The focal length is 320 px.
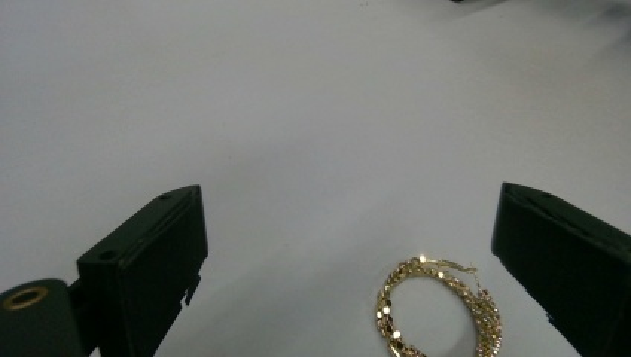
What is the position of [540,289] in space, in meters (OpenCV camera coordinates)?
(0.053, 0.026, 0.076)

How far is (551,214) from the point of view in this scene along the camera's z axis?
7.2cm

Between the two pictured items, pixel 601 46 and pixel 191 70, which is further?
pixel 601 46

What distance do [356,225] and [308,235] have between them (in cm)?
2.3

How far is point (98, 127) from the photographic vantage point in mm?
175

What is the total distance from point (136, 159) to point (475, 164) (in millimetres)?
182

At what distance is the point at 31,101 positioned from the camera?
183 millimetres

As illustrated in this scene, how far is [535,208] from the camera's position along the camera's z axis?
0.08 meters

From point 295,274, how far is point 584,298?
9.3 centimetres

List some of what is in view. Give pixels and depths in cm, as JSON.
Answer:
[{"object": "gold earring", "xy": [438, 308], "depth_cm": 12.8}]

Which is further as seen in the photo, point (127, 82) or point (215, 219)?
point (127, 82)

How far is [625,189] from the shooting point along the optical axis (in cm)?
18.0

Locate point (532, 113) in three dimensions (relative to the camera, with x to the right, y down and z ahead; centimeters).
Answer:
(14.7, -4.4, 21.8)

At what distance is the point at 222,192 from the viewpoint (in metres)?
0.15

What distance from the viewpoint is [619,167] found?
19.1 centimetres

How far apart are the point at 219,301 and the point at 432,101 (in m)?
0.18

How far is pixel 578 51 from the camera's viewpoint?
0.28 m

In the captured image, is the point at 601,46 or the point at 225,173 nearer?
the point at 225,173
